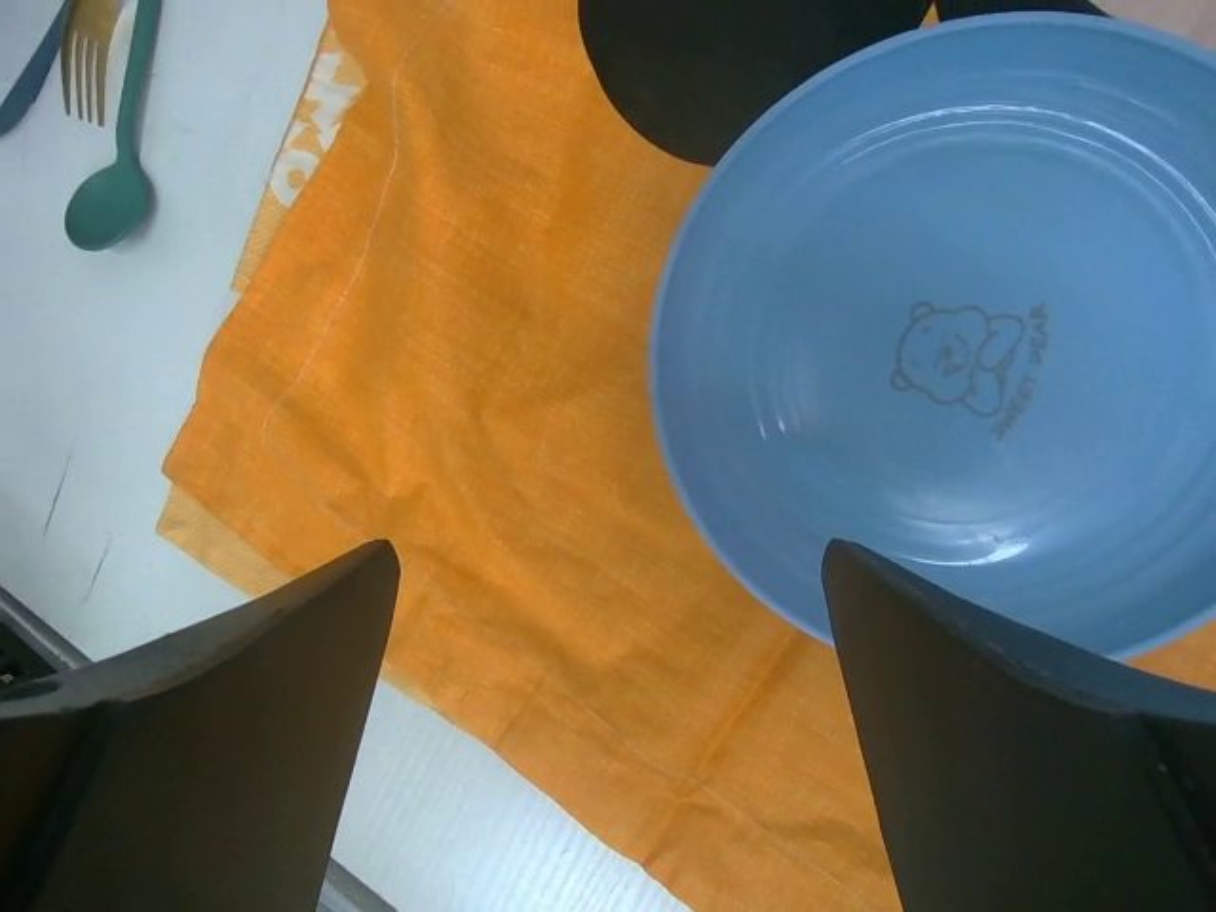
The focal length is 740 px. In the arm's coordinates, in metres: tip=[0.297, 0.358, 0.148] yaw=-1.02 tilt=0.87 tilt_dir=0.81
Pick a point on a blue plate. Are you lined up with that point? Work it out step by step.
Blue plate: at (935, 352)
Spot straight below the gripper: (697, 501)
Offset right in the picture ≈ 0.075 m
Offset up in the picture ≈ 0.050 m
Picture right, in the arm's axes = (cos(yaw), sin(yaw)) = (cos(-1.02), sin(-1.02)) = (0.523, -0.852)
Picture up, in the arm's axes = (-sin(yaw), cos(yaw)) = (0.852, 0.523)
Move = offset right * picture right + offset up * picture up = 0.075 * (0.523, -0.852) + 0.050 * (0.852, 0.523) = (0.082, -0.038) m
Goal = tip + move = (0.297, 0.358) + (0.082, -0.038) = (0.379, 0.320) m
Distance to move = sqrt(0.082^2 + (-0.038)^2) = 0.090 m
Lined up (within 0.02 m)? 0.090 >= 0.02, so no
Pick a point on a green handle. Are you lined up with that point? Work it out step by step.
Green handle: at (133, 99)
Spot straight below the gripper: (697, 501)
Offset right in the picture ≈ -0.271 m
Offset up in the picture ≈ 0.177 m
Picture right, in the arm's axes = (cos(yaw), sin(yaw)) = (cos(-1.02), sin(-1.02)) = (0.523, -0.852)
Picture up, in the arm's axes = (-sin(yaw), cos(yaw)) = (0.852, 0.523)
Move = offset right * picture right + offset up * picture up = -0.271 * (0.523, -0.852) + 0.177 * (0.852, 0.523) = (0.009, 0.323) m
Goal = tip + move = (0.297, 0.358) + (0.009, 0.323) = (0.306, 0.681) m
Distance to move = sqrt(0.009^2 + 0.323^2) = 0.323 m
Lined up (within 0.02 m)? 0.323 >= 0.02, so no
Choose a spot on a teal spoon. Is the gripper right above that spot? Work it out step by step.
Teal spoon: at (107, 208)
Spot straight below the gripper: (697, 501)
Offset right in the picture ≈ -0.284 m
Offset up in the picture ≈ 0.128 m
Picture right, in the arm's axes = (cos(yaw), sin(yaw)) = (cos(-1.02), sin(-1.02)) = (0.523, -0.852)
Picture up, in the arm's axes = (-sin(yaw), cos(yaw)) = (0.852, 0.523)
Move = offset right * picture right + offset up * picture up = -0.284 * (0.523, -0.852) + 0.128 * (0.852, 0.523) = (-0.039, 0.309) m
Goal = tip + move = (0.297, 0.358) + (-0.039, 0.309) = (0.258, 0.667) m
Distance to move = sqrt((-0.039)^2 + 0.309^2) = 0.311 m
Lined up (within 0.02 m)? 0.311 >= 0.02, so no
